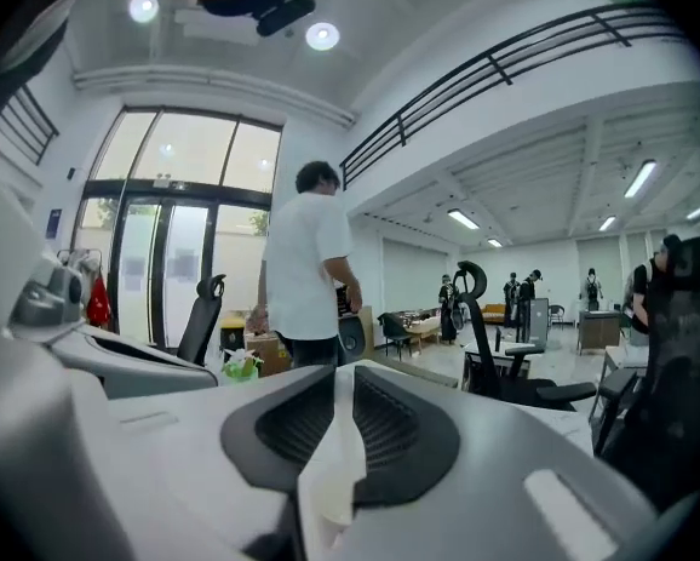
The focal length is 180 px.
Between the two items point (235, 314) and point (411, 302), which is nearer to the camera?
point (235, 314)

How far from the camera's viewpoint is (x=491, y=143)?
1200 mm

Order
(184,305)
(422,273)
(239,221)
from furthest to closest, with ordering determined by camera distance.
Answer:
1. (422,273)
2. (239,221)
3. (184,305)

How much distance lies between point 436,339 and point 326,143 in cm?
488.3

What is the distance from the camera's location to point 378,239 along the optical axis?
3.911 meters

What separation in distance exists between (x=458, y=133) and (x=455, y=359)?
318.9 centimetres

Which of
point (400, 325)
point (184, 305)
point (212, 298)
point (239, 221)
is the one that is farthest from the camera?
point (400, 325)

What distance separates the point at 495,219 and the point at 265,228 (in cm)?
477.3

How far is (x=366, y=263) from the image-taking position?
12.050 ft

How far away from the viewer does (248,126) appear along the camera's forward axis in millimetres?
2677

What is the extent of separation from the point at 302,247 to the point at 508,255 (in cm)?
561.3

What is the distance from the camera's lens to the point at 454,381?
6.428ft

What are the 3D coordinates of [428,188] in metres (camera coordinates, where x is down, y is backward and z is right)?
(-1.390, -2.479, 1.189)

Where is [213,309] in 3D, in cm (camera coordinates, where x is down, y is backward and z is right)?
(15.7, -82.5, -71.8)

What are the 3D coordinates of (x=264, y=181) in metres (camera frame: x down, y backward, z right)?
(-1.804, -2.879, -1.544)

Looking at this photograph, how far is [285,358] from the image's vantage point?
6.413 feet

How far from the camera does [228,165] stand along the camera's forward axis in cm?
250.7

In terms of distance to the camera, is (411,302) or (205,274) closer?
(205,274)

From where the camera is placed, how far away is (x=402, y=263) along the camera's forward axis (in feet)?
14.207

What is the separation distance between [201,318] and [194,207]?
257.3 cm

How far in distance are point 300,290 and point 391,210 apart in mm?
3094

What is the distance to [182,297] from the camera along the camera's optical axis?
7.000 feet

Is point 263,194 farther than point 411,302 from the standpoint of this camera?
No
